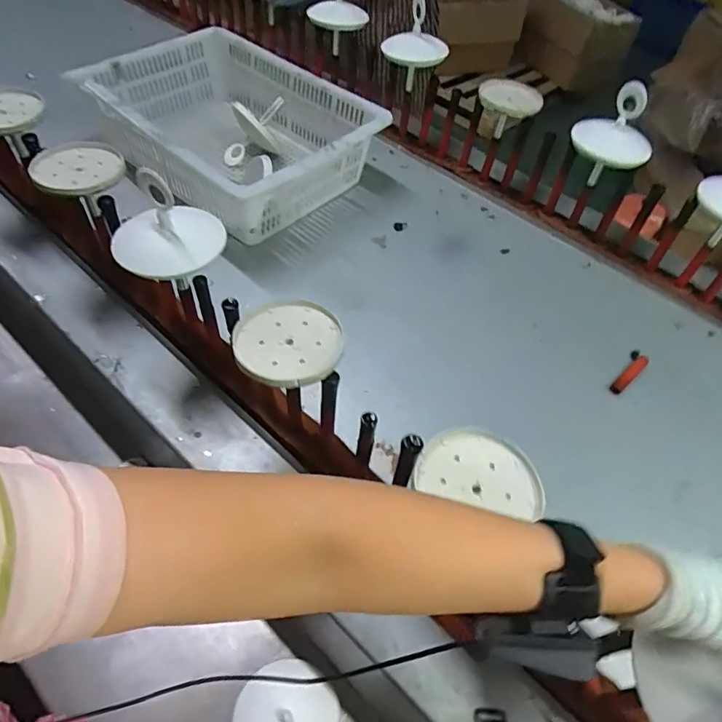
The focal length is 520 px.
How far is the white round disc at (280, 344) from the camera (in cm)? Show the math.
Edge pixels: (231, 344), (343, 344)
True size ≈ 11.5 cm
Size in the image = 343 − 231 = 112 px
Distance = focal length × true size / size in the image = 520 × 11.5 / 112 = 53.4 cm
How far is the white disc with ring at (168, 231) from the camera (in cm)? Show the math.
Edge pixels: (136, 172), (227, 241)
True size ≈ 12.7 cm
Size in the image = √((227 − 136)² + (241 − 172)²) = 114 px
Distance = focal length × true size / size in the image = 520 × 12.7 / 114 = 57.9 cm
